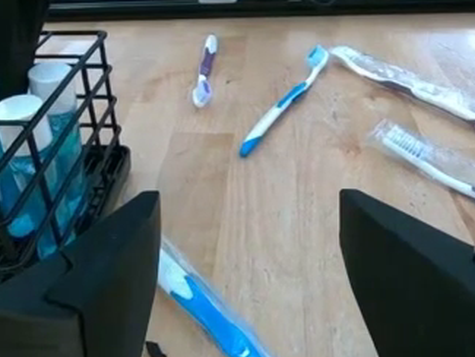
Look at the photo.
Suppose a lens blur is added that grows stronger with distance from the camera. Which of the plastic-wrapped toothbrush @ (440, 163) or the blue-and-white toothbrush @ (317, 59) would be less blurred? the plastic-wrapped toothbrush
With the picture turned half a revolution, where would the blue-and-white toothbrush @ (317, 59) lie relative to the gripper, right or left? left
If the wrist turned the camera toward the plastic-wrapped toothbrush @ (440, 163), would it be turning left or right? right
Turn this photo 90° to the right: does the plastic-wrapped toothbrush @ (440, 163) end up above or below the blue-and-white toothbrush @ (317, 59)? below
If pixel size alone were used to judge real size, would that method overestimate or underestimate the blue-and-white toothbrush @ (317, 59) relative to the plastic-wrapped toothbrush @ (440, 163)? underestimate
